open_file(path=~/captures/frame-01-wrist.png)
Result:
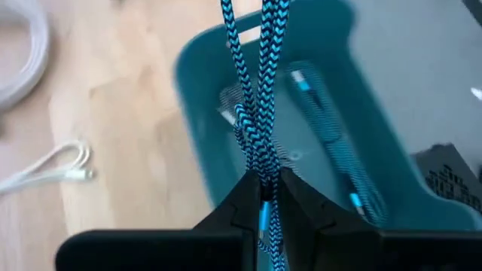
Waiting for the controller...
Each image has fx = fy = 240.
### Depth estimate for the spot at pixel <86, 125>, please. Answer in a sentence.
That's 26.2 cm.

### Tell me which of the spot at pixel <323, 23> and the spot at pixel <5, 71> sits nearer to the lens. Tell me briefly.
The spot at pixel <323, 23>, by the look of it.

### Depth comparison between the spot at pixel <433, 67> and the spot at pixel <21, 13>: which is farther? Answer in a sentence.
The spot at pixel <21, 13> is the farther one.

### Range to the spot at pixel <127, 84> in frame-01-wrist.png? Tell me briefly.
About 27.0 cm.

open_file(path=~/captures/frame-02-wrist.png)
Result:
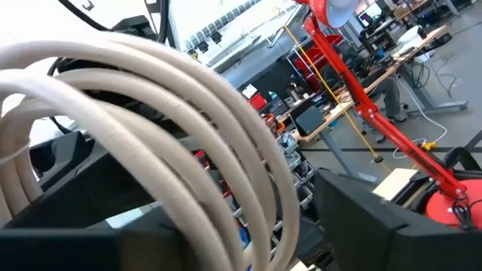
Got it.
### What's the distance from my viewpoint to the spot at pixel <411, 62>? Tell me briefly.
Around 244.6 cm.

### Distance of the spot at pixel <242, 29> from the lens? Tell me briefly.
462.3 cm from the camera.

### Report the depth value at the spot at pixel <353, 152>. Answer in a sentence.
It's about 315.6 cm away.

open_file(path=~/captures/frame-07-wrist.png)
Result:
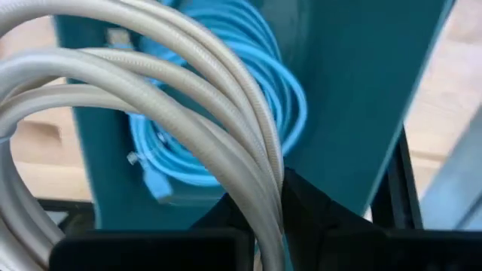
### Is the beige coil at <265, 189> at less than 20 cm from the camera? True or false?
True

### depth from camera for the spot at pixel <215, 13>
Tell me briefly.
Roughly 18.3 cm.

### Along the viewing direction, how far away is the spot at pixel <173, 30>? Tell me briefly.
7.4 cm or so.

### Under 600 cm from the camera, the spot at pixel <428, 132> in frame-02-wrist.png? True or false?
True

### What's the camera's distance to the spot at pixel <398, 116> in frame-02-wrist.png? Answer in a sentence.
I'd estimate 310.6 cm.

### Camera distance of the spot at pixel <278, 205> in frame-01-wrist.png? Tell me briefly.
9.1 cm.

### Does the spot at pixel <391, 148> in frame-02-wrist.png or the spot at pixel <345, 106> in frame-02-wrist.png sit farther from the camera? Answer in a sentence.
The farther one is the spot at pixel <391, 148> in frame-02-wrist.png.

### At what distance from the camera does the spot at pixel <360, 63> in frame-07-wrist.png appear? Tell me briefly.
16.4 cm, roughly.

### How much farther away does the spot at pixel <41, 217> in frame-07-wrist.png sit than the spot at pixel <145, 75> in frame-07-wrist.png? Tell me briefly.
About 3.2 cm.

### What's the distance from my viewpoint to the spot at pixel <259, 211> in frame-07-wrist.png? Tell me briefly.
About 7.2 cm from the camera.

